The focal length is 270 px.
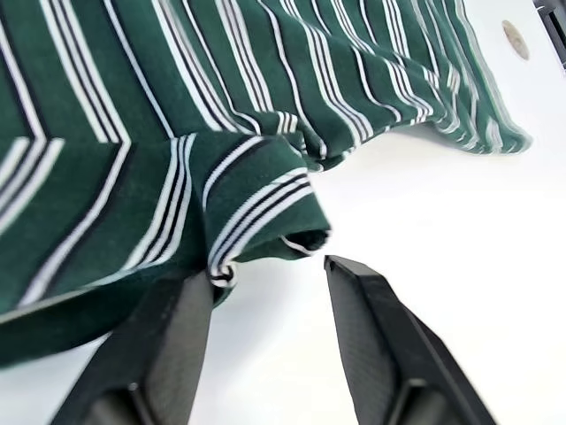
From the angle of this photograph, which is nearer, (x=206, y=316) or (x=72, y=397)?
(x=72, y=397)

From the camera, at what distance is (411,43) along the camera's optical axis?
219 mm

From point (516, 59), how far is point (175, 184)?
46.0cm

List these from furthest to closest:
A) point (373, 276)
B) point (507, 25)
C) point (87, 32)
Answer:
point (507, 25)
point (87, 32)
point (373, 276)

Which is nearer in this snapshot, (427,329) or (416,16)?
(427,329)

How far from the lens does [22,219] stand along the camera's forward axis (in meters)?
0.091

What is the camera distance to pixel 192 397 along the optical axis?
0.238 feet

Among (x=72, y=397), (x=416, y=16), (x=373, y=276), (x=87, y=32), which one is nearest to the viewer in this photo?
(x=72, y=397)

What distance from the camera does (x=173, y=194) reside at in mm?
104

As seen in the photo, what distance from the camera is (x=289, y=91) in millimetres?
147

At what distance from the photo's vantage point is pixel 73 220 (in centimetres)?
9.6

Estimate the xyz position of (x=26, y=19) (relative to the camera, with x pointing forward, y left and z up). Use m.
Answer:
(0.098, 0.098, 0.081)

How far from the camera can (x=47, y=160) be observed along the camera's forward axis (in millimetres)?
97

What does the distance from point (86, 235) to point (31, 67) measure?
0.067 metres

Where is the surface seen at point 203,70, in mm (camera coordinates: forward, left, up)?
(124, 36, 73)

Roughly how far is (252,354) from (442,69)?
0.891 ft

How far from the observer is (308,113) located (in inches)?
5.88

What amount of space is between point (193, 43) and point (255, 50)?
33mm

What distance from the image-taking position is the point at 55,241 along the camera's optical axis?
0.093 meters

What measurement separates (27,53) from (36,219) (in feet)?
0.210

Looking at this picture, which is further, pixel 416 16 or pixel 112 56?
pixel 416 16

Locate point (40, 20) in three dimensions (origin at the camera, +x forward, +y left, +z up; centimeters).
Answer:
(10.1, 9.4, 8.1)

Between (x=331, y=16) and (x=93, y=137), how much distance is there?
169mm
